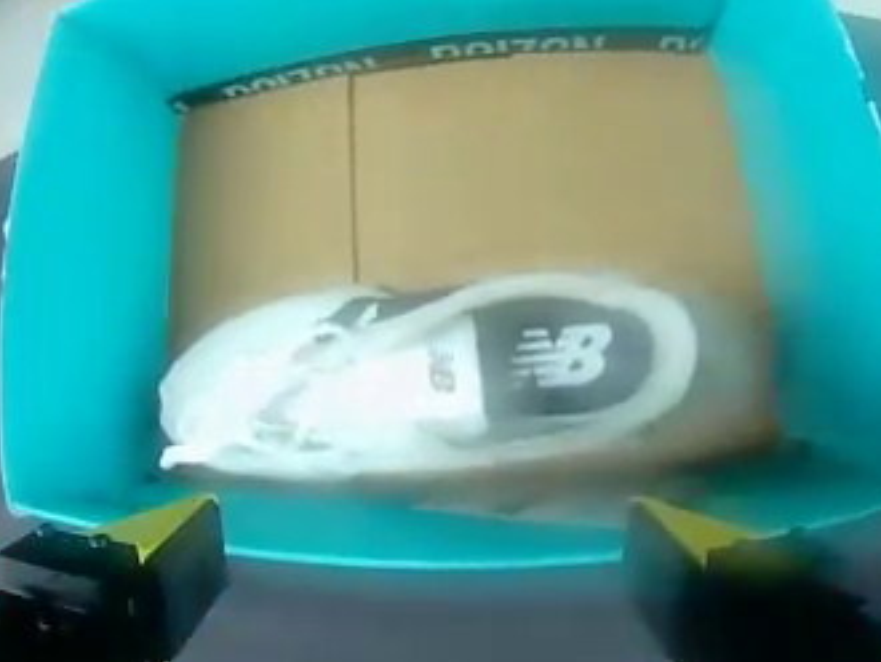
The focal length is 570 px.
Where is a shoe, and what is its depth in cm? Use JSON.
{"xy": [521, 369], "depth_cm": 23.3}
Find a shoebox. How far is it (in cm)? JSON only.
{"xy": [439, 89], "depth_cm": 35.6}
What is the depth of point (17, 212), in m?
0.229
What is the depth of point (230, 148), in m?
0.376
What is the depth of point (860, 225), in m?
0.190
